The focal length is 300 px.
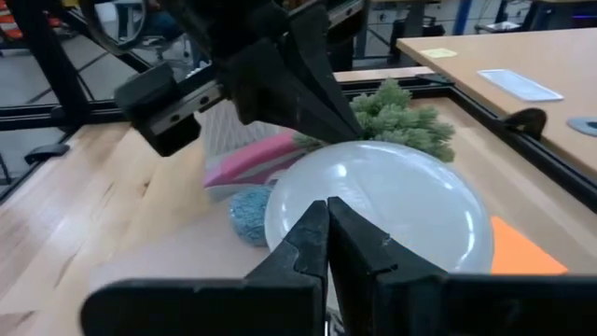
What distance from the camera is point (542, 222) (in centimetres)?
33.2

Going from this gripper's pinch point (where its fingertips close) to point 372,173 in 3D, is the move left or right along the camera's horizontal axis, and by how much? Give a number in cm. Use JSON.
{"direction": "right", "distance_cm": 2.7}

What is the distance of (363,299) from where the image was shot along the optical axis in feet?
0.217

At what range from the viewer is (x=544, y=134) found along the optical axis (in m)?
0.484

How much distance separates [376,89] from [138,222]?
1.609 ft

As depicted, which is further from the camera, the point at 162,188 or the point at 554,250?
the point at 162,188

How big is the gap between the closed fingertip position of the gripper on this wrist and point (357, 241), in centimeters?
3.6

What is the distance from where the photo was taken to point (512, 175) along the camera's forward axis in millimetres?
401

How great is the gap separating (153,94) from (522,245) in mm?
356

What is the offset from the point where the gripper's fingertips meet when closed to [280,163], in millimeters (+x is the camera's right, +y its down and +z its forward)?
(-32, -20, 255)

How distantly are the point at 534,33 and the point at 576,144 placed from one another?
762 millimetres

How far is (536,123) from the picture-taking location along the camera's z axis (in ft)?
1.524

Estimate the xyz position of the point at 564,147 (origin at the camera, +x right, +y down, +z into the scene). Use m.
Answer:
(0.402, -0.025, 0.452)

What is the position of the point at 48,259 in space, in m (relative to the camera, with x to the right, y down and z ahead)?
(-0.261, 0.099, 0.314)

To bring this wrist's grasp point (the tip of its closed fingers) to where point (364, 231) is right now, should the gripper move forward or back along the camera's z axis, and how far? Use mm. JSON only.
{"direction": "back", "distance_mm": 30}

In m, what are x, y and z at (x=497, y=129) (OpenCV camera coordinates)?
(0.315, -0.056, 0.475)

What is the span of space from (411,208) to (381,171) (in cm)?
2.5

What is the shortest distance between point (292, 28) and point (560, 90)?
2.325 feet

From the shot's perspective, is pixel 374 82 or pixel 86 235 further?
pixel 374 82

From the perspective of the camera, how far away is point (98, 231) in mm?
345

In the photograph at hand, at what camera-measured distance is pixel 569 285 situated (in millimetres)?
34

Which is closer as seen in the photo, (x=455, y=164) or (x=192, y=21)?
(x=192, y=21)

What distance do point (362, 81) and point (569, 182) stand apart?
15.31 inches

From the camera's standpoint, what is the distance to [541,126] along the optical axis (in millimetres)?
470

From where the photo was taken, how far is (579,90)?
61.8cm

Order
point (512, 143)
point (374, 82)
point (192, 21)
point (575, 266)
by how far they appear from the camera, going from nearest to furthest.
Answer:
point (192, 21) → point (575, 266) → point (512, 143) → point (374, 82)

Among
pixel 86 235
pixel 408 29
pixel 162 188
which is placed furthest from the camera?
pixel 408 29
